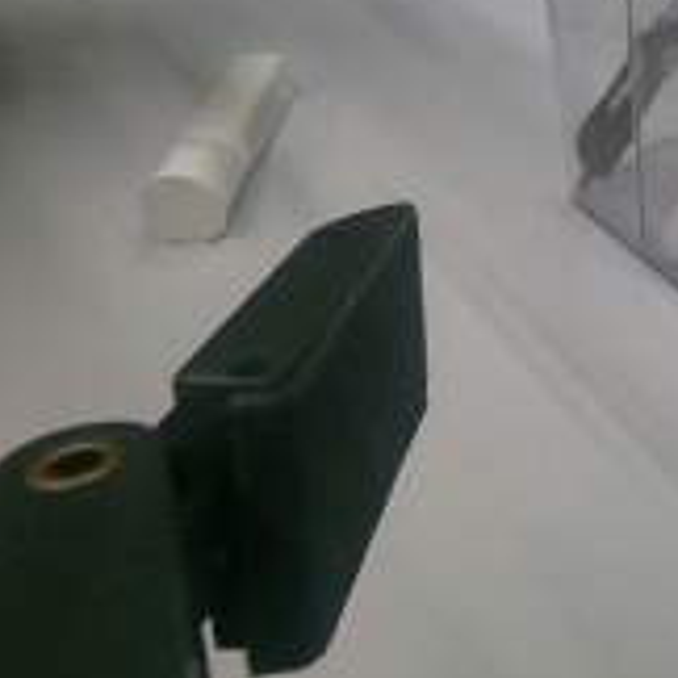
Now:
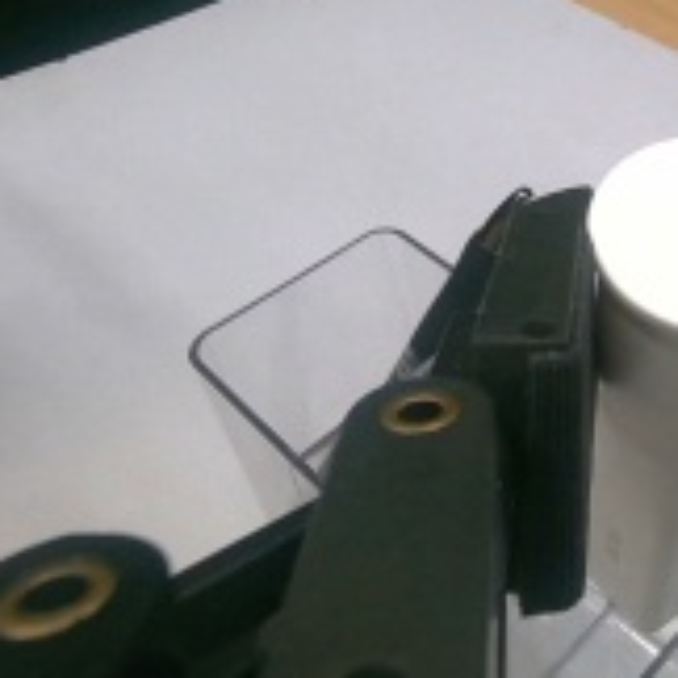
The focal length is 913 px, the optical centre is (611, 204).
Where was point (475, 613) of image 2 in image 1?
on the gripper
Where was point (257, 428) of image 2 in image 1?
out of view
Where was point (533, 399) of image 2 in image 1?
on the gripper
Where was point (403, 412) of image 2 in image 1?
on the gripper
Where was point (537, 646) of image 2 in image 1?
out of view
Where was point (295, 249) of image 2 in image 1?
out of view
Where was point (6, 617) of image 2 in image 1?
on the gripper
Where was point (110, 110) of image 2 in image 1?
out of view
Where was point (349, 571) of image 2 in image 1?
on the gripper
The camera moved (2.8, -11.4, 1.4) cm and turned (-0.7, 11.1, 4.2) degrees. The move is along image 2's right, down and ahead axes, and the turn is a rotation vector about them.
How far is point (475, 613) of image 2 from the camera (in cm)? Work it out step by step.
Same point in image 1: it moves with the camera, so can't triangulate
Depth by eye ≈ 4.9 cm
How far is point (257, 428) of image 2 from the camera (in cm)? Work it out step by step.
Same point in image 1: out of view, so can't triangulate
Depth by eye ≈ 19.7 cm
